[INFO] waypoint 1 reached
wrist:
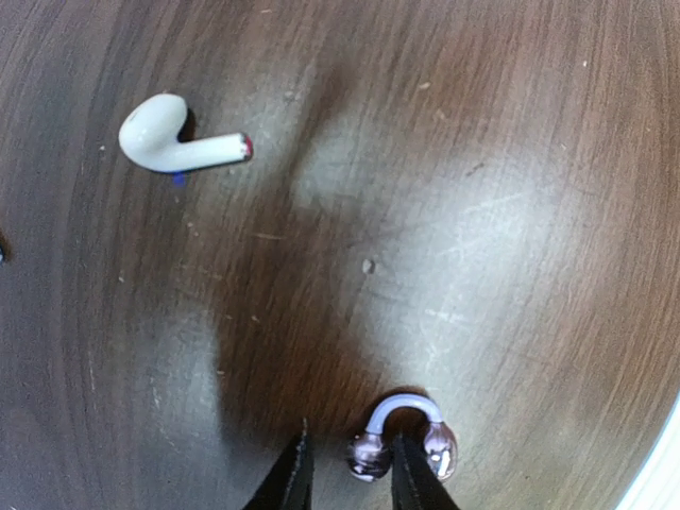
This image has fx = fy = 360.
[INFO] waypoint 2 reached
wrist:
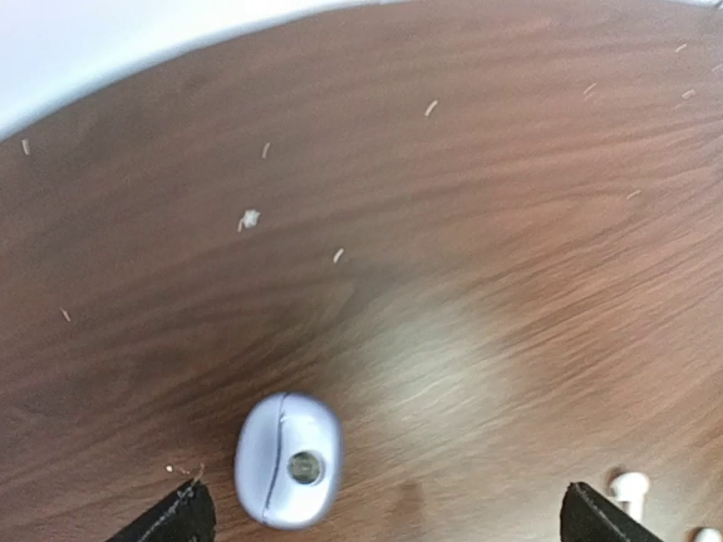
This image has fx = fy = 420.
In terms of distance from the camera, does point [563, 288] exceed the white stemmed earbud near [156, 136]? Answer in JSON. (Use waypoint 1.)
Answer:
{"value": true}
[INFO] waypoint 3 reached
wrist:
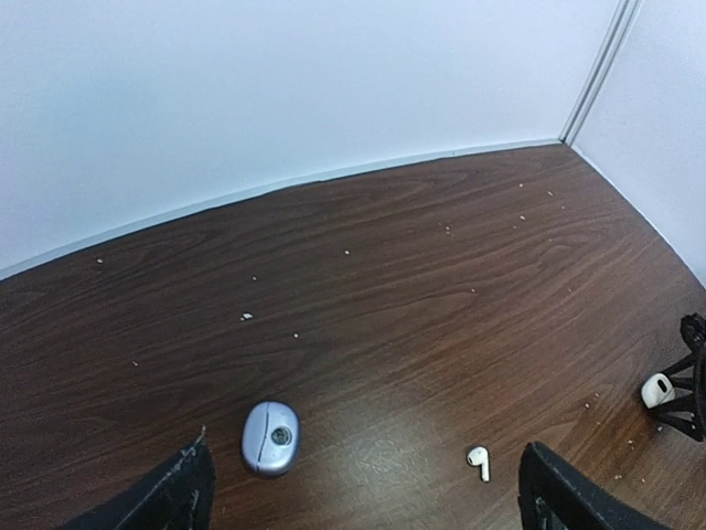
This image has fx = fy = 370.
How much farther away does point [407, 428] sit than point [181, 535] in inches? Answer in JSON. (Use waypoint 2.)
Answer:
{"value_in": 4.7}
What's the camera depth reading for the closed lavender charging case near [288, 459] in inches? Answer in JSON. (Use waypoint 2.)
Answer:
{"value_in": 6.5}
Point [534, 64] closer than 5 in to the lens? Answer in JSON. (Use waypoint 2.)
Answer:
{"value": false}
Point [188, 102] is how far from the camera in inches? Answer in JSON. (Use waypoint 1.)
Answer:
{"value_in": 3.1}
